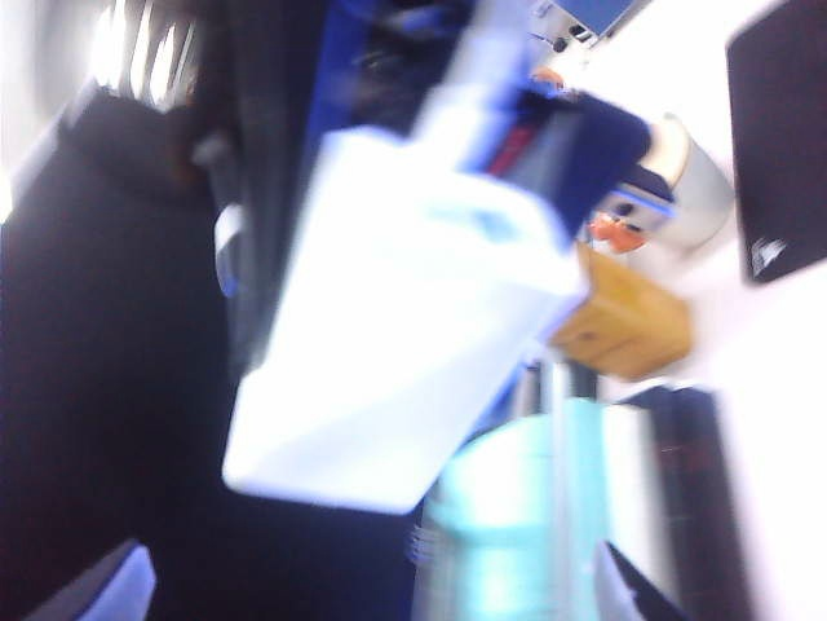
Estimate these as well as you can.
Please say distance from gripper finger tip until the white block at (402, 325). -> Looks like 36mm.
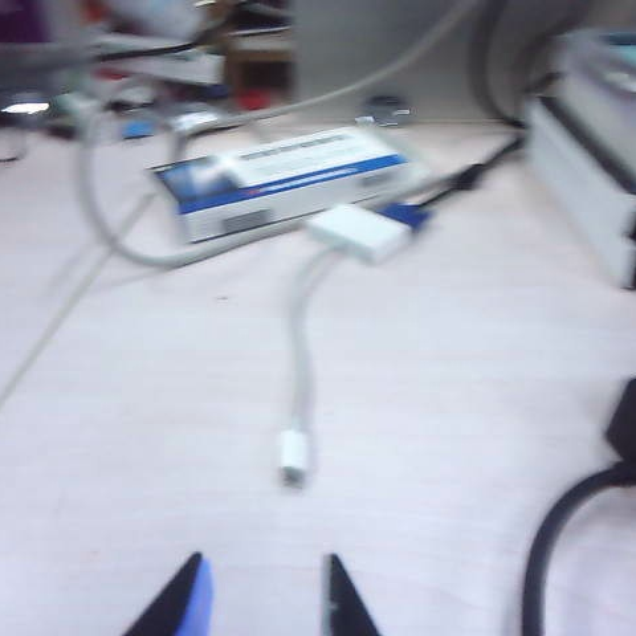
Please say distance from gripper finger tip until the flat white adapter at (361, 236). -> Looks like 306mm.
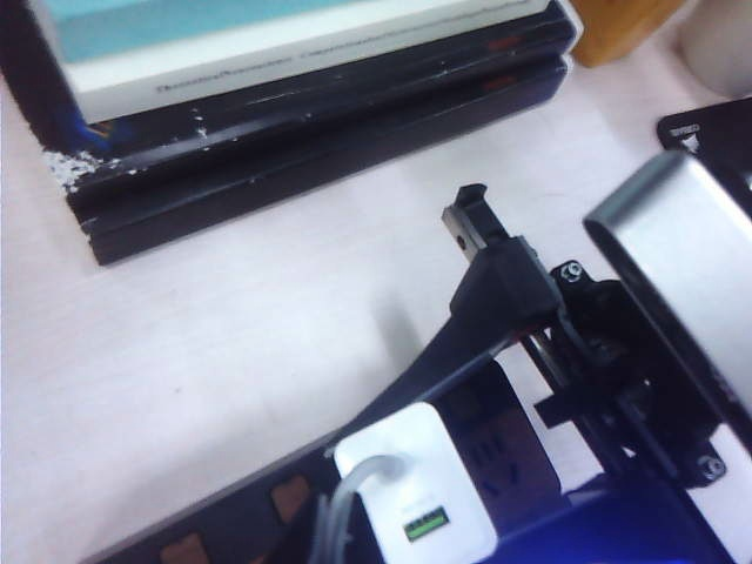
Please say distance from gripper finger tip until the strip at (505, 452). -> Looks like 161mm.
